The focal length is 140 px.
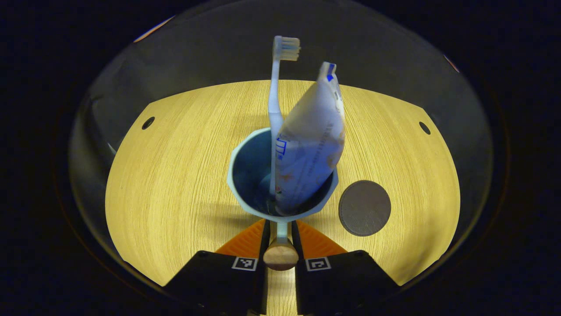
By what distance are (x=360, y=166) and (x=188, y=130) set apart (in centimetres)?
38.2

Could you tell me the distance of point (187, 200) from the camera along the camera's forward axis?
7.81 inches

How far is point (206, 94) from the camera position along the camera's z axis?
1.118 ft

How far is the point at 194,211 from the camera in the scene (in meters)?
0.190

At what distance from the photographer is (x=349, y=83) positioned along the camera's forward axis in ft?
1.084

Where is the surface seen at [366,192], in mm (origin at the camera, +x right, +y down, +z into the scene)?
(146, 59, 202)

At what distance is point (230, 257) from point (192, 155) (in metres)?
0.240

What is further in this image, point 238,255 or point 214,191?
point 214,191

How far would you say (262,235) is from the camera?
4.36 inches

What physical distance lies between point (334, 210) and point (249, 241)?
0.475ft

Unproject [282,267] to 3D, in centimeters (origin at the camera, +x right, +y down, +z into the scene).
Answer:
(0.2, 8.3, 7.1)

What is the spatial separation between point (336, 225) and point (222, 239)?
0.575ft

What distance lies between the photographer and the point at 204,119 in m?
0.288

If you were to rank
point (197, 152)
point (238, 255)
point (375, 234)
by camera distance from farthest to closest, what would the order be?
1. point (197, 152)
2. point (375, 234)
3. point (238, 255)

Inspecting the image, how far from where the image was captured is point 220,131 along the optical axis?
267mm

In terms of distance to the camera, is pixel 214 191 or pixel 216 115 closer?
pixel 214 191

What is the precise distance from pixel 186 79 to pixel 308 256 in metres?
0.521

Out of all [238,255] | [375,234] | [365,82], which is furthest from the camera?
[365,82]

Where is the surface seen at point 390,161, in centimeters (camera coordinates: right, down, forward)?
(23.7, -0.2, 23.4)

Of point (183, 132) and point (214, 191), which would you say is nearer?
point (214, 191)

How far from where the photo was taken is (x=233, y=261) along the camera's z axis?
0.064m

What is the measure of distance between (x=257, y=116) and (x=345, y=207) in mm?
265

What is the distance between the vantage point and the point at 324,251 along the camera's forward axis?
81mm
